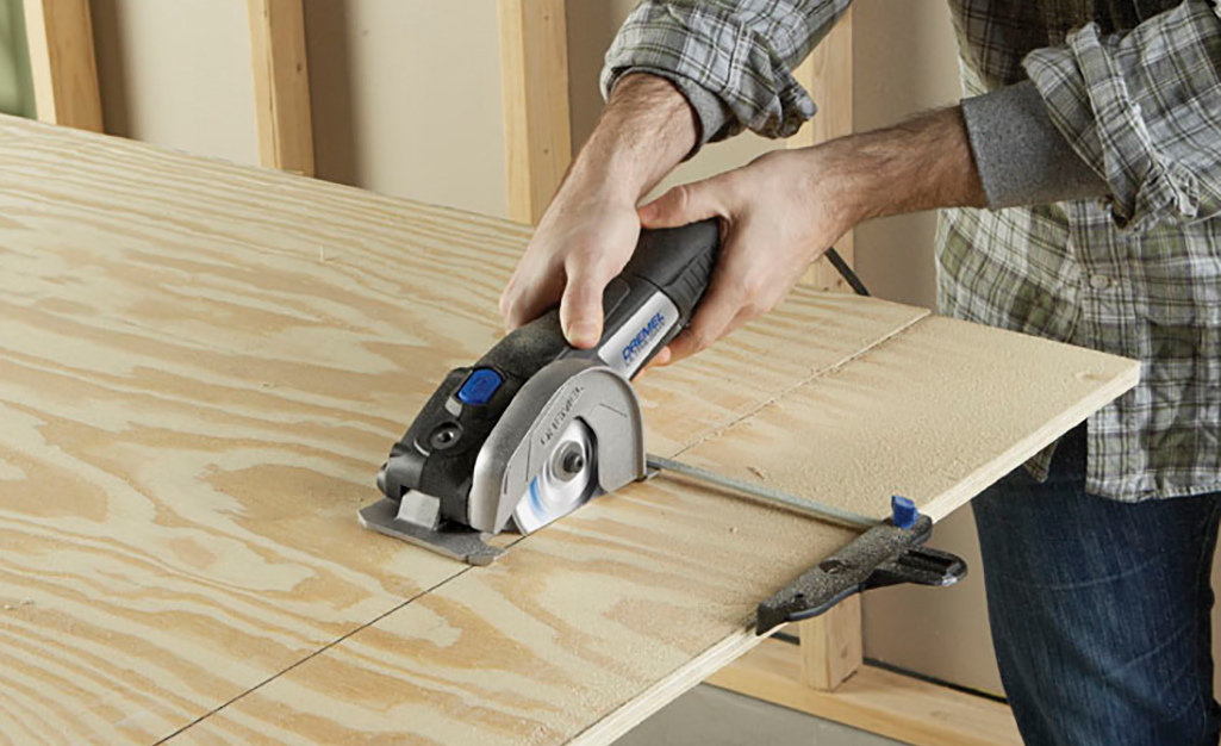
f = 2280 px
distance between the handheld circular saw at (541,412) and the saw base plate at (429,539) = 9cm
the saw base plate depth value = 126cm
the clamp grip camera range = 120cm
